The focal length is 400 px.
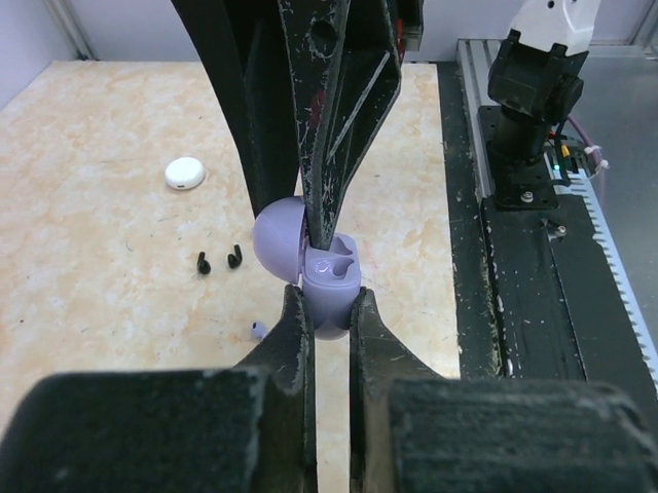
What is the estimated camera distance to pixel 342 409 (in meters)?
0.08

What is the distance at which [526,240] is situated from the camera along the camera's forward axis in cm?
43.0

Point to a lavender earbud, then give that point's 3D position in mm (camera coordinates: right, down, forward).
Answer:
(255, 329), at (-73, 76, 372)

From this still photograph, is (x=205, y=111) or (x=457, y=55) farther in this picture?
(x=457, y=55)

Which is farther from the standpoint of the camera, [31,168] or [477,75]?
[477,75]

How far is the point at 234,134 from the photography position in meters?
0.14

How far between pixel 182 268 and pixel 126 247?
3.14 inches

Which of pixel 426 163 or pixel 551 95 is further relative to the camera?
pixel 426 163

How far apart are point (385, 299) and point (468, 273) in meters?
0.10

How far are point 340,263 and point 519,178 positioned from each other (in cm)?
40.9

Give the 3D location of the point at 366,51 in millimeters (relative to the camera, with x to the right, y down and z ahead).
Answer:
(12, -71, 146)

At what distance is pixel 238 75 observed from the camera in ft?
0.41

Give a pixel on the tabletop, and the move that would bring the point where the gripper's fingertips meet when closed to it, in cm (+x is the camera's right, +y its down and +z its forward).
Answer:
[103,205], offset (-29.0, -7.1, 35.0)

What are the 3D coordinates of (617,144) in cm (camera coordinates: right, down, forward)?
(37.1, -13.5, 52.0)

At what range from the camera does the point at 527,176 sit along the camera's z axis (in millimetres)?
478

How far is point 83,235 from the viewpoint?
47.0 centimetres

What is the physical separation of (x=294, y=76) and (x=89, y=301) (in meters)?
0.40

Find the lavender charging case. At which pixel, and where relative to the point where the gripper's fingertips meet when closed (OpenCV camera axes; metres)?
(329, 275), offset (-0.003, -0.010, -0.015)

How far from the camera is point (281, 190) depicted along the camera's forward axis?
0.16 meters

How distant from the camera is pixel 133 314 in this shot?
0.40 m
